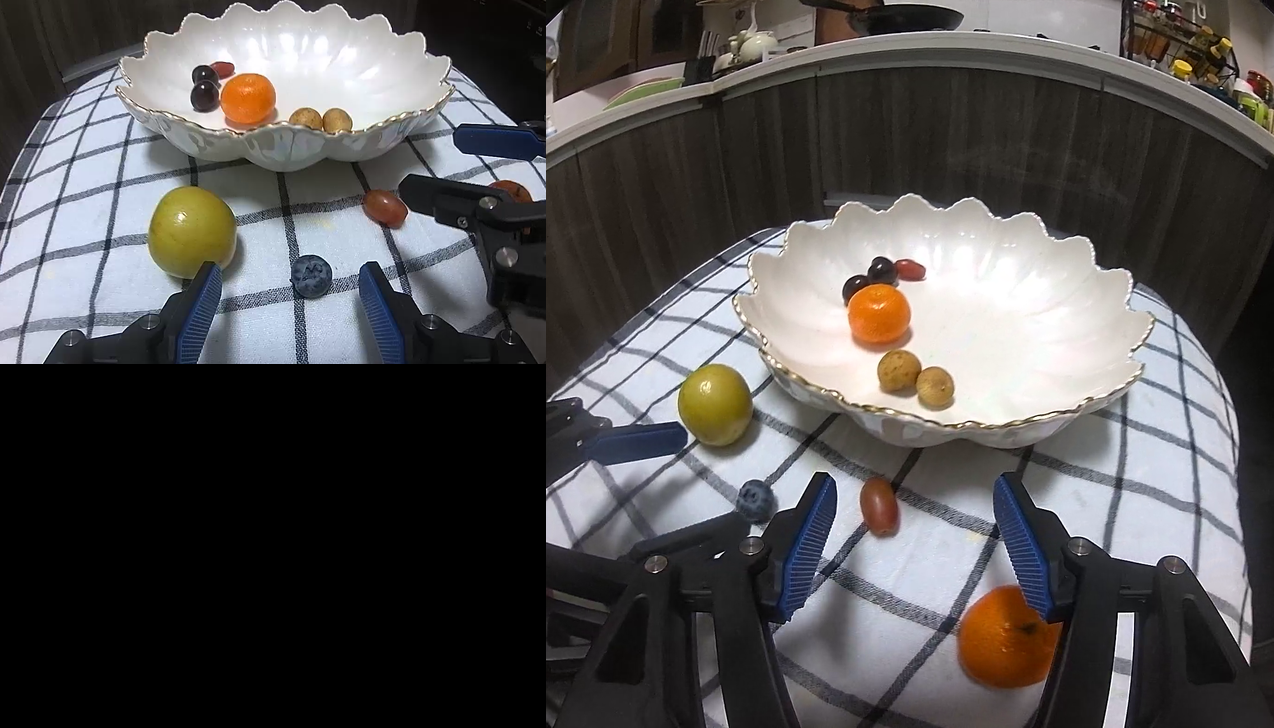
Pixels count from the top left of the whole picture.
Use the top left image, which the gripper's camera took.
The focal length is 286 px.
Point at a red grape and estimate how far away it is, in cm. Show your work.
Position in the image: (385, 208)
Edges: (375, 222), (394, 194)
Span in the image = √((394 − 375)² + (222 − 194)²) = 34 px
Physical span ≈ 2.1 cm
Distance from the camera = focal length × physical span ÷ span in the image = 286 × 2.1 ÷ 34 = 17.7 cm
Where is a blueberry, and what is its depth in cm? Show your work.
Position in the image: (310, 276)
Edges: (290, 276), (332, 276)
Span in the image = 332 − 290 = 42 px
Physical span ≈ 2.1 cm
Distance from the camera = focal length × physical span ÷ span in the image = 286 × 2.1 ÷ 42 = 14.3 cm
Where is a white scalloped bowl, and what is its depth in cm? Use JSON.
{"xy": [386, 138], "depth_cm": 15.0}
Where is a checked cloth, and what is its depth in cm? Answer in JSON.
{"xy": [75, 249], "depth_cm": 15.3}
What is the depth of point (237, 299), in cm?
14.1
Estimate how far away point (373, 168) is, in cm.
20.7
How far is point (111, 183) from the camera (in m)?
0.193
